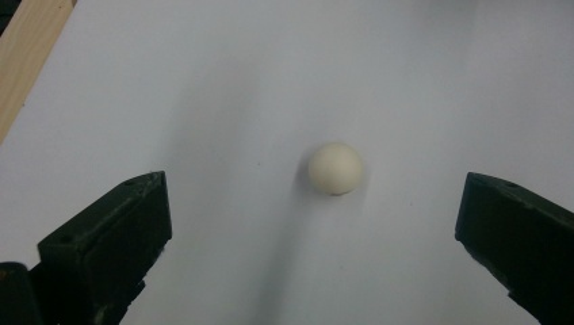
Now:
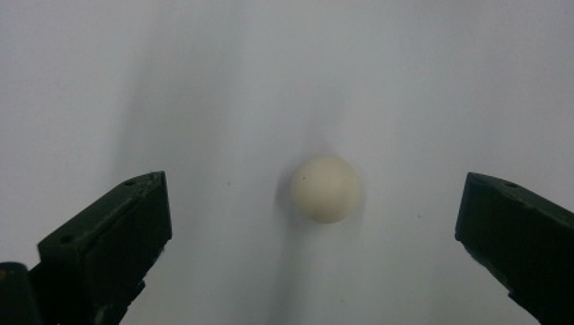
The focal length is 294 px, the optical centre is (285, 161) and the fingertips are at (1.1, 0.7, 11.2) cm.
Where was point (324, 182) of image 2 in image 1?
[333, 161]
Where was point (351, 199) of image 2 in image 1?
[354, 178]
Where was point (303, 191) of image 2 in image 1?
[316, 169]
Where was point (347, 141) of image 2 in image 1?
[355, 139]
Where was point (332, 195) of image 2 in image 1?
[338, 171]
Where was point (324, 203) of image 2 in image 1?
[332, 177]
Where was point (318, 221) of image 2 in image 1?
[327, 193]
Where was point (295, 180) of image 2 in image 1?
[310, 161]
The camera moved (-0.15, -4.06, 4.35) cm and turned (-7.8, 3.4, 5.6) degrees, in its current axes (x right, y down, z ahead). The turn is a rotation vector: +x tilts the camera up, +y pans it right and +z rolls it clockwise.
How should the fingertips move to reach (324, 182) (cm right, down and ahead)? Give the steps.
Same point in image 1: (333, 161)
Lens distortion: small
With the camera's turn undone = (333, 161) rotated by (7.8, -3.4, -5.6) degrees = (313, 117)
Shift in y = 117 - 182 = -65 px
Pixels from centre = 117 - 161 = -44 px
Depth = (focal length × move down - pixels from centre × move ahead) / shift = (294 × (-4.06) - (-44) × 4.35) / (-65) = (-1193.64 - (-191.4)) / (-65) = -1002.24 / (-65) = 15.4 cm
Right of the camera = (x - centre x) × depth / focal length = (324 - 285) × 15.4 / 294 = 2.0 cm
Down from the camera = (y - centre y) × depth / focal length = (182 - 161) × 15.4 / 294 = 1.1 cm
Offset = (right, down, depth) - fingertips = (2.0, 1.1, 15.4) - (1.1, 0.7, 11.2) = (0.9, 0.4, 4.2) cm
If I closed now, would that point be between the fingertips? no
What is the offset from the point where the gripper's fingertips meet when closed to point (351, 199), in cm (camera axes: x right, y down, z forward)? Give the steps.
Same point in image 1: (354, 178)
Lens distortion: small
With the camera's turn undone = (354, 178) rotated by (7.8, -3.4, -5.6) degrees = (335, 132)
Shift in y = 132 - 199 = -67 px
Pixels from centre = 132 - 161 = -29 px
Depth = (focal length × move down - pixels from centre × move ahead) / shift = (294 × (-4.06) - (-29) × 4.35) / (-67) = (-1193.64 - (-126.15)) / (-67) = -1067.49 / (-67) = 15.9 cm
Right of the camera = (x - centre x) × depth / focal length = (351 - 285) × 15.9 / 294 = 3.6 cm
Down from the camera = (y - centre y) × depth / focal length = (199 - 161) × 15.9 / 294 = 2.1 cm
Offset = (right, down, depth) - fingertips = (3.6, 2.1, 15.9) - (1.1, 0.7, 11.2) = (2.5, 1.4, 4.7) cm
If I closed now, would that point be between the fingertips? no
